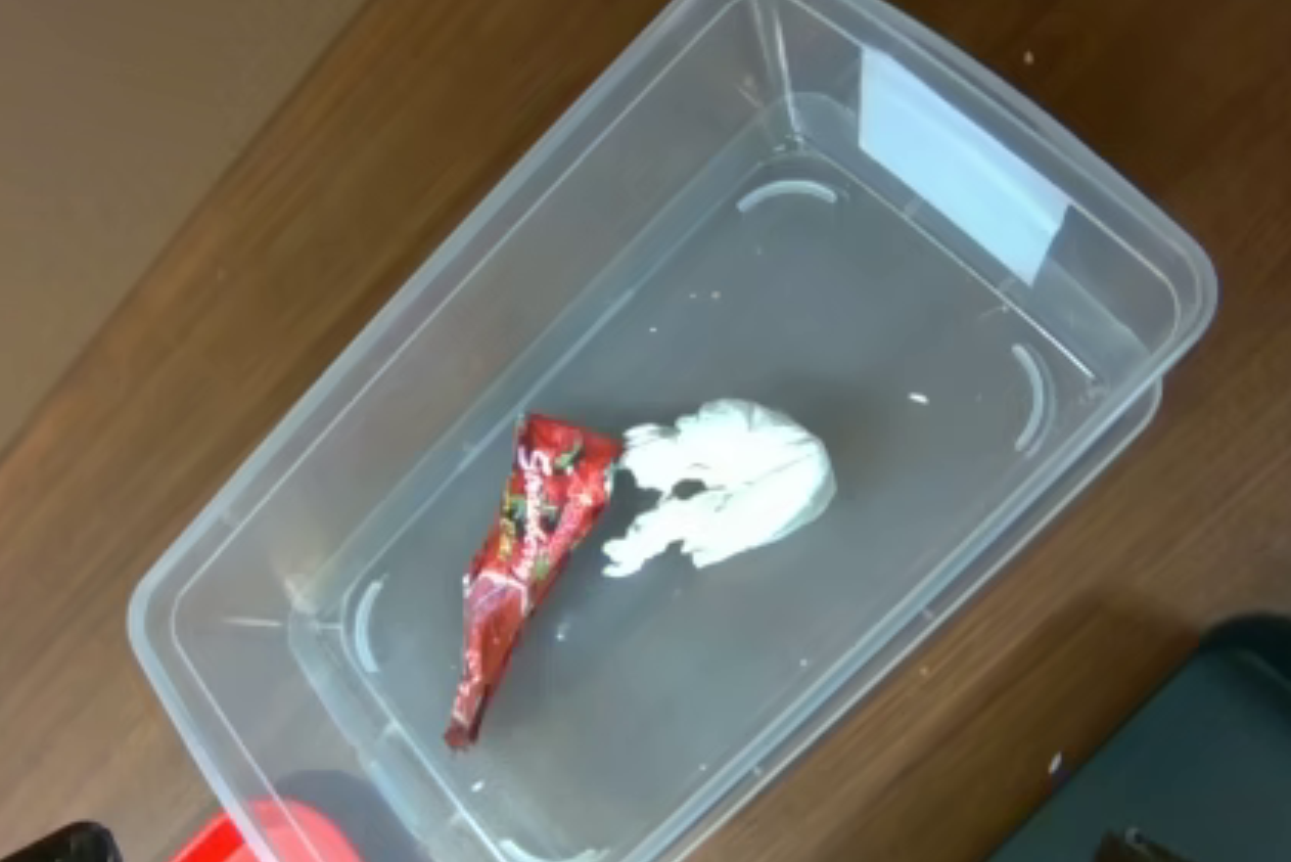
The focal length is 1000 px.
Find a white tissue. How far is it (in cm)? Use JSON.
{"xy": [737, 449], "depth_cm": 35.6}
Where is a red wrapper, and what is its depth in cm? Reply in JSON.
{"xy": [565, 455], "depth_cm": 38.6}
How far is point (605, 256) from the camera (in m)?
0.390
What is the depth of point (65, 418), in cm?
50.3
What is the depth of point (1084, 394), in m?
0.350
